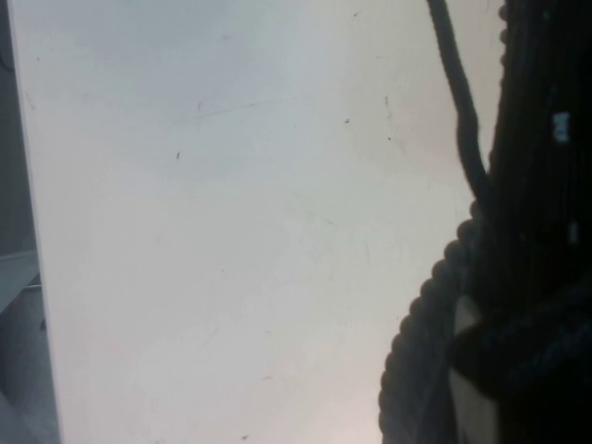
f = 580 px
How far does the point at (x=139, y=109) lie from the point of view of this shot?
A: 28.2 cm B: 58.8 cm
A
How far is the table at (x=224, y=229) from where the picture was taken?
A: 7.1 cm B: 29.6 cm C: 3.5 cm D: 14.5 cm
B
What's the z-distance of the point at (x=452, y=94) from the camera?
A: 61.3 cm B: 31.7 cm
B
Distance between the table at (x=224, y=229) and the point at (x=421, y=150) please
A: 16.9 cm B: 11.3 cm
B
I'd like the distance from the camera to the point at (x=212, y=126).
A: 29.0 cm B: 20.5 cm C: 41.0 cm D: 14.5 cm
A
